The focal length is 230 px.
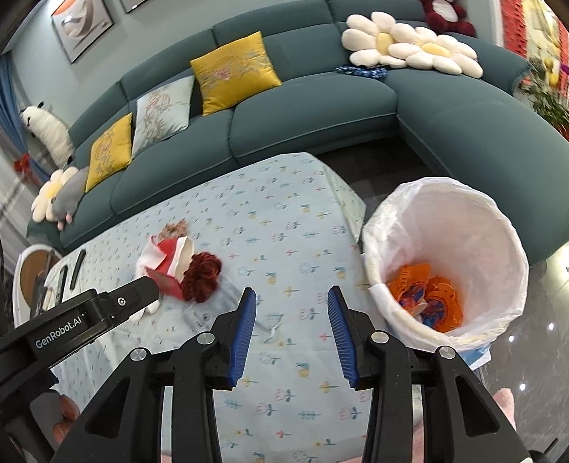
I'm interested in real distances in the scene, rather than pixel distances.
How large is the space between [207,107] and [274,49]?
20.38 inches

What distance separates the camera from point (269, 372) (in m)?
0.25

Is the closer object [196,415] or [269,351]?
[196,415]

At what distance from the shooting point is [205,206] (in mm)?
498

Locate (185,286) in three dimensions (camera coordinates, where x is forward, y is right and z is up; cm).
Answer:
(33.5, -15.6, -8.6)

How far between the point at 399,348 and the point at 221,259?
352mm

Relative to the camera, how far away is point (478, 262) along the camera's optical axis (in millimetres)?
314

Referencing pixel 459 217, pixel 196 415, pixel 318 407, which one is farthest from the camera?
pixel 459 217

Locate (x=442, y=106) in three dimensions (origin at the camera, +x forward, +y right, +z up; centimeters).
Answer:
(57.0, 53.6, 43.3)

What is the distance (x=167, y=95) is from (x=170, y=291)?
1.18 metres

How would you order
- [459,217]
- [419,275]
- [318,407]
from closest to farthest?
[318,407] → [459,217] → [419,275]

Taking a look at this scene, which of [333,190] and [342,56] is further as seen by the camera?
[342,56]

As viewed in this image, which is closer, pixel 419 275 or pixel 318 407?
pixel 318 407

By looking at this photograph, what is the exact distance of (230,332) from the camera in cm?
8.5

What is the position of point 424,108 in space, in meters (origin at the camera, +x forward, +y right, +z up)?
(0.623, 0.487, 0.436)

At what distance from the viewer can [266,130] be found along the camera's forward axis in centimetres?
83.1

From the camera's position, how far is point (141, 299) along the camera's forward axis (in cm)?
12.8

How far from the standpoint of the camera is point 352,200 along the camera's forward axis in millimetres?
575

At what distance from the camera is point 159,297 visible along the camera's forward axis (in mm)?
376

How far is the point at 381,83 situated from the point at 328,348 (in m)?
1.03

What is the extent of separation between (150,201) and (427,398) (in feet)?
3.74

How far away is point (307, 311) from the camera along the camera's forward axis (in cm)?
28.9

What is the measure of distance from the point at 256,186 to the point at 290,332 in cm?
31.1
